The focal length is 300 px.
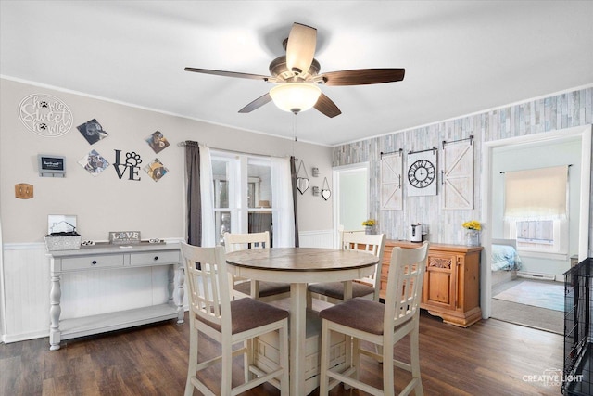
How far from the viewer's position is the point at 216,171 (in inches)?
169

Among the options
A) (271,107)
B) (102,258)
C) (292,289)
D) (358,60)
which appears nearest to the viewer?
(292,289)

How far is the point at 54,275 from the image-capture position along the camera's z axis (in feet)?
8.93

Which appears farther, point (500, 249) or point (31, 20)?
point (500, 249)

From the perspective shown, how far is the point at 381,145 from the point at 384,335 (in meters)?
3.57

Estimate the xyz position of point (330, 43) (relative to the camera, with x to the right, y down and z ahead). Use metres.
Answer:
(0.24, -1.09, 2.14)

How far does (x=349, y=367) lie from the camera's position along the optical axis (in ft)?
7.23

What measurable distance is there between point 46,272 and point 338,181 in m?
4.34

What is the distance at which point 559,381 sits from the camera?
88.1 inches

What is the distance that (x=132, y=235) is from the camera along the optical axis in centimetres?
340

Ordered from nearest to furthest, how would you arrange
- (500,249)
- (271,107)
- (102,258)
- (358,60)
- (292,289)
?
1. (292,289)
2. (358,60)
3. (102,258)
4. (271,107)
5. (500,249)

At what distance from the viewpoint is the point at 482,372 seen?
7.73 feet

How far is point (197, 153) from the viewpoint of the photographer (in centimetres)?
385

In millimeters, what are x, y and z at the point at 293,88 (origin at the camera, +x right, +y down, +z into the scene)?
(-21, -714, 1976)

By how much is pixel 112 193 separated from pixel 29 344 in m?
1.57

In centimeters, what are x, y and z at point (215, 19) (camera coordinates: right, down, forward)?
(-50, -111, 188)

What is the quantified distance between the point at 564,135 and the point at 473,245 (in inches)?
57.1

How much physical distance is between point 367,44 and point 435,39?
465 millimetres

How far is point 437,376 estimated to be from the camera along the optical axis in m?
2.30

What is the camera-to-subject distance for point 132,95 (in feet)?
10.4

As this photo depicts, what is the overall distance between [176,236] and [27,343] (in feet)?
5.35

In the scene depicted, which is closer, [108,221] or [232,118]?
[108,221]

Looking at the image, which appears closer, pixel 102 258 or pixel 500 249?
pixel 102 258
